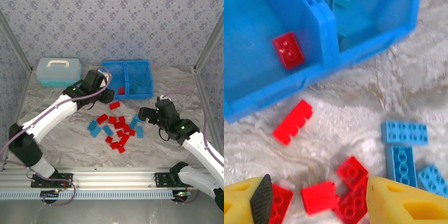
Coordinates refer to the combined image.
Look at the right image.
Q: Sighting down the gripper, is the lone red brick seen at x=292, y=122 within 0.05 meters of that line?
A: No.
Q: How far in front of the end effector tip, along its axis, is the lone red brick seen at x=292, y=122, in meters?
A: About 0.190 meters.
